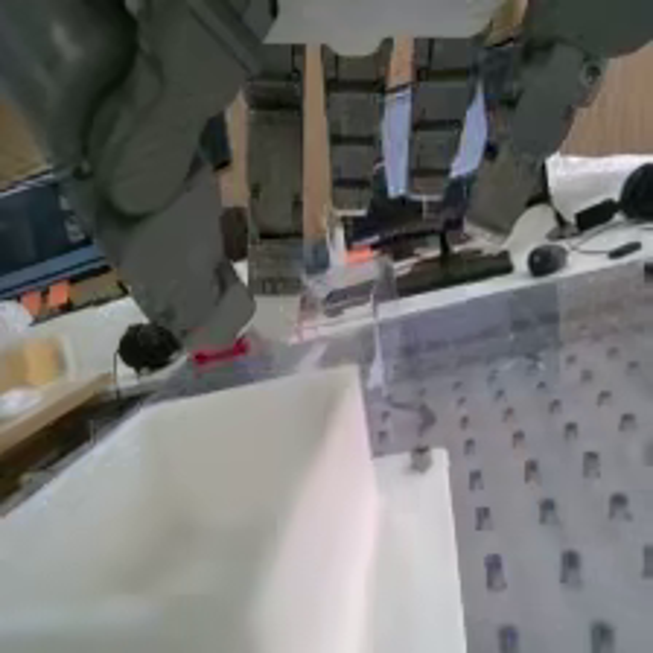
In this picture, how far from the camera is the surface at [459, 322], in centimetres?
Approximately 40.6 centimetres.
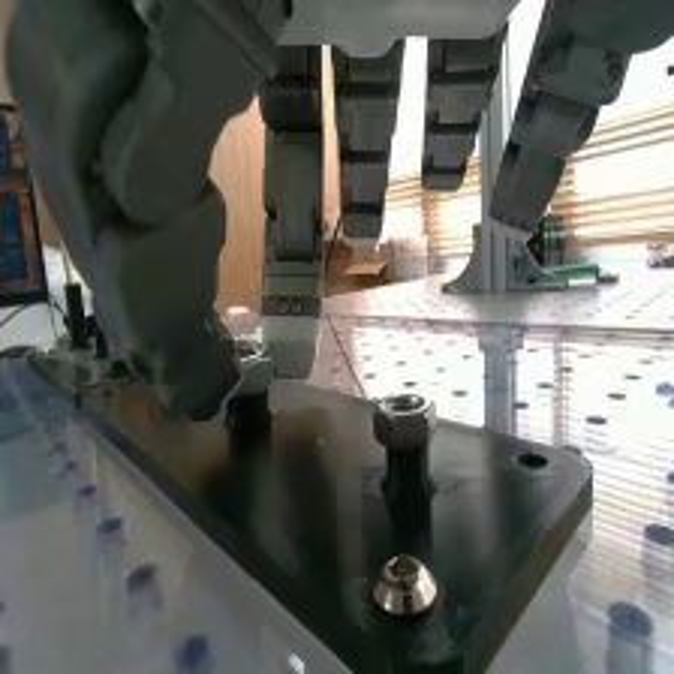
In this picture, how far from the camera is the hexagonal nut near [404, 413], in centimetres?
Approximately 8.6 centimetres.
